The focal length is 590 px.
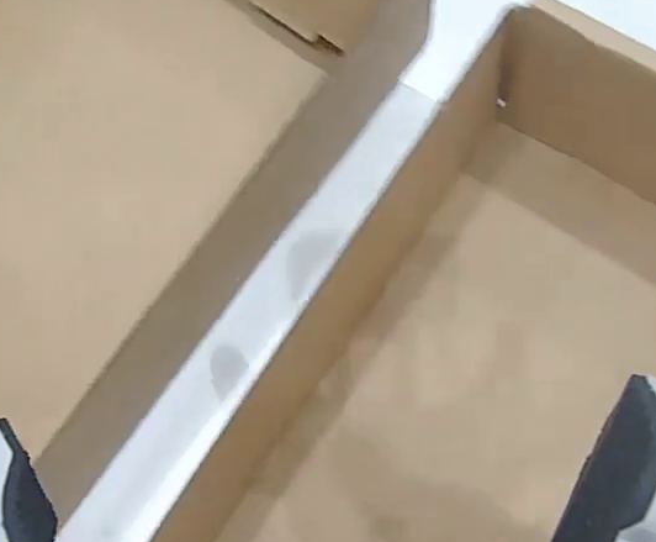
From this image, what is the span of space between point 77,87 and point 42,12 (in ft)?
0.155

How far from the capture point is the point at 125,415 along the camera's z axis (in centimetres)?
24.1

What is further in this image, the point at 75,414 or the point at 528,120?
the point at 528,120

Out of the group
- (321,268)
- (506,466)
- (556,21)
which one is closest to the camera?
(556,21)

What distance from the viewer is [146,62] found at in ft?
0.966

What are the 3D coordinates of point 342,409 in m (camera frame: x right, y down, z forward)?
(0.004, 0.062, 0.245)

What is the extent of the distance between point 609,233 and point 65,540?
267 millimetres

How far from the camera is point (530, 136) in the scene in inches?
10.05

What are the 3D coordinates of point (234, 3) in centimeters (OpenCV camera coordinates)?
(-4.4, -11.8, 29.1)

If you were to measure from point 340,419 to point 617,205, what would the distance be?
14.3 centimetres

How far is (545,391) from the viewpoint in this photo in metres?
0.231

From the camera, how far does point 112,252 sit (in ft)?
0.900

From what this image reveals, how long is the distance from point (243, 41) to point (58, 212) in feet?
0.380

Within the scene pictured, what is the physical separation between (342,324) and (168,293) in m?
0.066

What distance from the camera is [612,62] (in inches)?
7.77

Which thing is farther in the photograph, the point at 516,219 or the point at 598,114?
the point at 516,219

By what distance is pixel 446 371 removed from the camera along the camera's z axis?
24.1cm

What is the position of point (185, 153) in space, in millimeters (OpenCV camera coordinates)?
(-66, -48, 280)

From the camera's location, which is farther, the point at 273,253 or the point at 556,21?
the point at 273,253

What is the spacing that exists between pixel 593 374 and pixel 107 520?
0.706ft

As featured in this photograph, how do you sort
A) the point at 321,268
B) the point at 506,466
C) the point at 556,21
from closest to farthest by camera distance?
the point at 556,21 < the point at 506,466 < the point at 321,268

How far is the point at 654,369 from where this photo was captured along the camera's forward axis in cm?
22.3

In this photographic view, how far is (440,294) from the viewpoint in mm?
250
